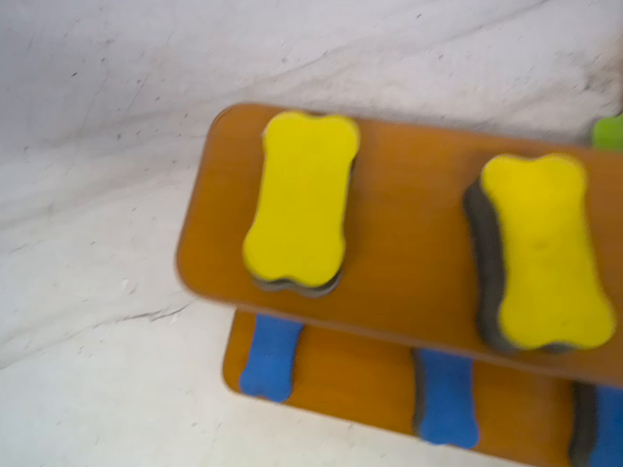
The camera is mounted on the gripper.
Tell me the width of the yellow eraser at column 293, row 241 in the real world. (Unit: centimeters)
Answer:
Approximately 3.6 cm.
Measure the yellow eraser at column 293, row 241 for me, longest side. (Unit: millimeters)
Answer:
Looks like 69 mm.
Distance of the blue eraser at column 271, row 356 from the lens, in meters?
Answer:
Close to 0.266 m.
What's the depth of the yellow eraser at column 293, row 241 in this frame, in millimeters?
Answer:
It's roughly 146 mm from the lens.
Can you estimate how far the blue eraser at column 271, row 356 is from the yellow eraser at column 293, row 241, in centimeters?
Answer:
About 13.7 cm apart.
